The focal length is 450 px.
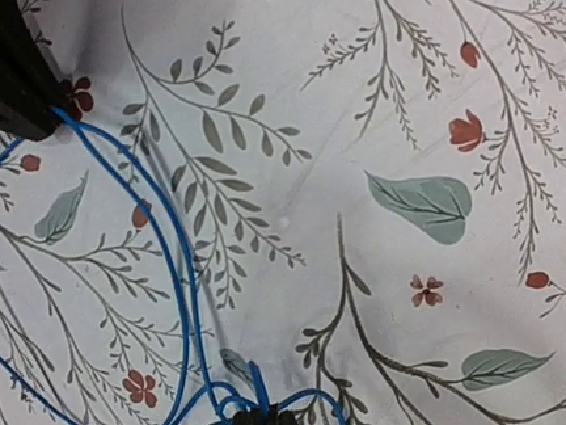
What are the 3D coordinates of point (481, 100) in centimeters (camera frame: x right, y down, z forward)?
(6.1, -3.4, 12.5)

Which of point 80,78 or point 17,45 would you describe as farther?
point 80,78

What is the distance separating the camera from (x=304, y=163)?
13.2 centimetres

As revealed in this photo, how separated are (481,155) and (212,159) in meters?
0.08

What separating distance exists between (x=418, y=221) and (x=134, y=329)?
9.9 centimetres

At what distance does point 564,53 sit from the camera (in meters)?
0.12

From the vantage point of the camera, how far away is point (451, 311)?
0.13 meters

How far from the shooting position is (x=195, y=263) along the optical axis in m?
0.14

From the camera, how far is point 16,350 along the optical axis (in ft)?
0.49

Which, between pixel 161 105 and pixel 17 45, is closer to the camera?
pixel 17 45

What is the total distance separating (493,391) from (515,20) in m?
0.12

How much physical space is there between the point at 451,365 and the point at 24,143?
0.17 m

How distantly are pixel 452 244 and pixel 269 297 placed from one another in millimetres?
58

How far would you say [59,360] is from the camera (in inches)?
5.83

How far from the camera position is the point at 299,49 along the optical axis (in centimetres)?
13.0

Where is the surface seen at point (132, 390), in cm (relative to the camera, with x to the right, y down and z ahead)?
(-5.3, 6.4, 14.5)

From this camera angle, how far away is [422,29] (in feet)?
0.41

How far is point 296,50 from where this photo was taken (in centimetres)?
13.0

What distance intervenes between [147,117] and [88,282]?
6.1 centimetres

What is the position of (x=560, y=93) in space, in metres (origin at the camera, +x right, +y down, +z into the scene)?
(0.089, -0.037, 0.121)
